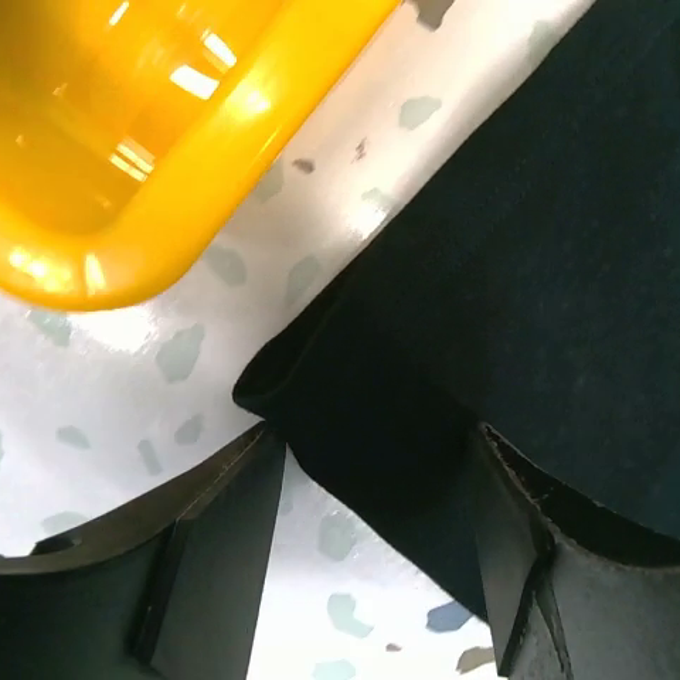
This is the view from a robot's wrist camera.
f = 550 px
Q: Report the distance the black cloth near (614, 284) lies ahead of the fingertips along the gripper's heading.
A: 37 mm
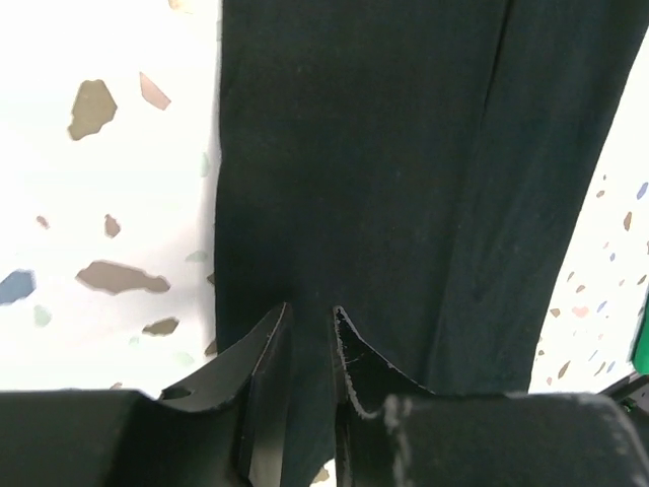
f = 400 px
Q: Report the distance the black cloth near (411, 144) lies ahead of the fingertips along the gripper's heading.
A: 77 mm
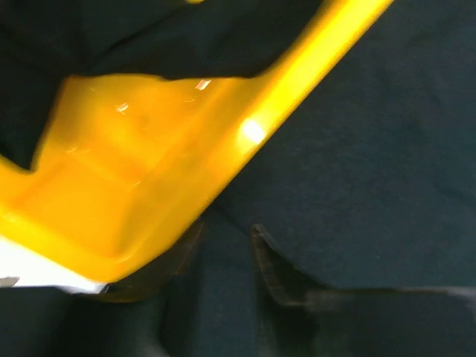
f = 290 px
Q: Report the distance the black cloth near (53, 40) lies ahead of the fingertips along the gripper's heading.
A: 22 mm
